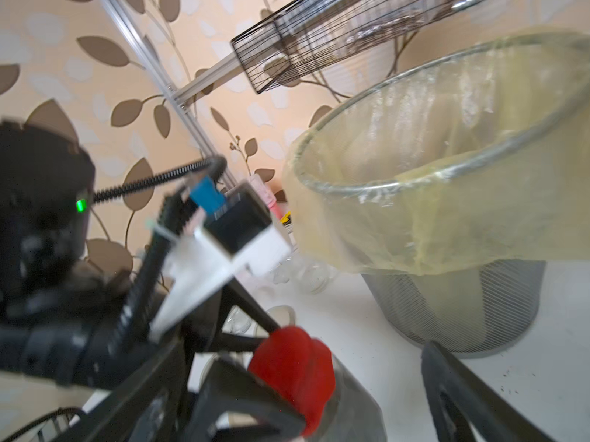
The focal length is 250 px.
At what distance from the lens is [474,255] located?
184 millimetres

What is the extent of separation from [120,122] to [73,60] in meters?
0.162

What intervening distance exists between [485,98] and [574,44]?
0.278ft

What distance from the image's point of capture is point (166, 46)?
73.0 centimetres

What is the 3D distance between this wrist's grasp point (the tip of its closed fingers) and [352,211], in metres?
0.114

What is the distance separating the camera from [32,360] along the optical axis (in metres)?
0.144

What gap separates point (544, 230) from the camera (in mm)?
169

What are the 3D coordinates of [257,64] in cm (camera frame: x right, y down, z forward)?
(-8.7, -34.1, 57.5)

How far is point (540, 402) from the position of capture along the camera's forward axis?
0.251 metres

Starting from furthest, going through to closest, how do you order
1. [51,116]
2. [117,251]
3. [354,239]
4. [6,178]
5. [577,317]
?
[117,251], [51,116], [577,317], [354,239], [6,178]

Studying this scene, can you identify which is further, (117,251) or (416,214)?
(117,251)

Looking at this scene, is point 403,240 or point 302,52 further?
point 302,52

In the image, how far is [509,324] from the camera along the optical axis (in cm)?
28.4

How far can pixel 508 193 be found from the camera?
155mm

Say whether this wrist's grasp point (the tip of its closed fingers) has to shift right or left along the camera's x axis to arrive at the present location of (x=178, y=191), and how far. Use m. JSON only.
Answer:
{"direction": "left", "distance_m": 0.072}

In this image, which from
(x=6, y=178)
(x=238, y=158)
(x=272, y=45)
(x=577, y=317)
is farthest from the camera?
(x=238, y=158)

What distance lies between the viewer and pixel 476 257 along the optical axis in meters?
0.185

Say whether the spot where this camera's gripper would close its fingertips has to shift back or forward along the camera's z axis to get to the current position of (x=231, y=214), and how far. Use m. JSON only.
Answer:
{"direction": "forward", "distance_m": 0.049}

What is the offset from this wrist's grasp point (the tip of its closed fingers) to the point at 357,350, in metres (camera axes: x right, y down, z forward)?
(0.094, 0.135, 0.283)

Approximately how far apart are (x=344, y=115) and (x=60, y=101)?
2.432ft

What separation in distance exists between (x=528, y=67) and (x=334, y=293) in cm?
39.2

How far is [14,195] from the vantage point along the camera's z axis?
0.112 m

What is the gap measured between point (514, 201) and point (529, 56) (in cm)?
16.3

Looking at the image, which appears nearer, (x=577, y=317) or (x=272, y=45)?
(x=577, y=317)

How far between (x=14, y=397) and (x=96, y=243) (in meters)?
0.354

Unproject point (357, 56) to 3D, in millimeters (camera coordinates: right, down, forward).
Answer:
(128, -316, 501)

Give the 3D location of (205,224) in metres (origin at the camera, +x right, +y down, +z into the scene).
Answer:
(-0.052, 0.002, 0.147)
